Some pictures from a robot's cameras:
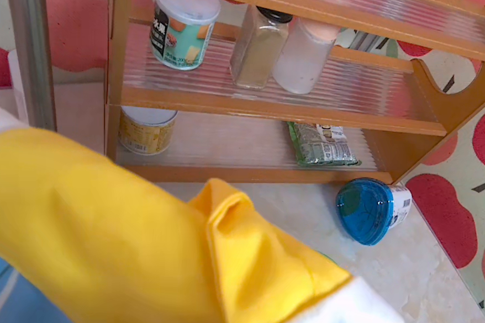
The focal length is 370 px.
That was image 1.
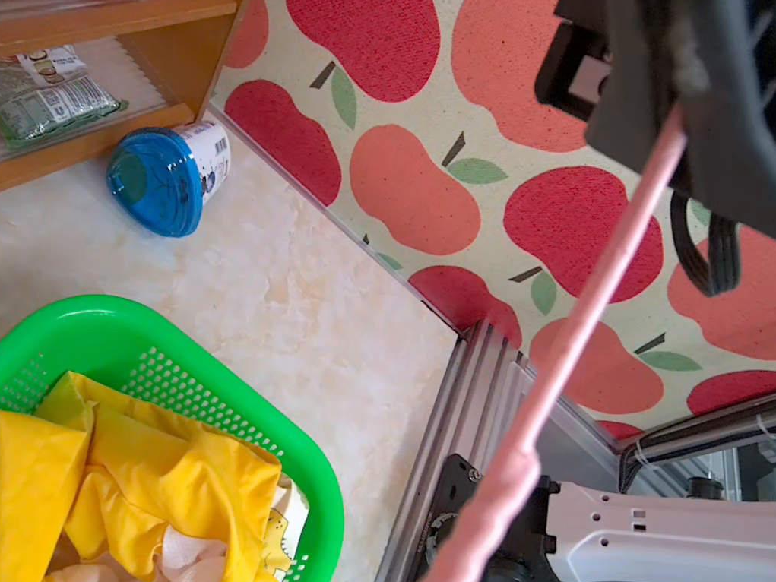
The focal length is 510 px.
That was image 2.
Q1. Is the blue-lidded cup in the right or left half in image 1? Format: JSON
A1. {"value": "right"}

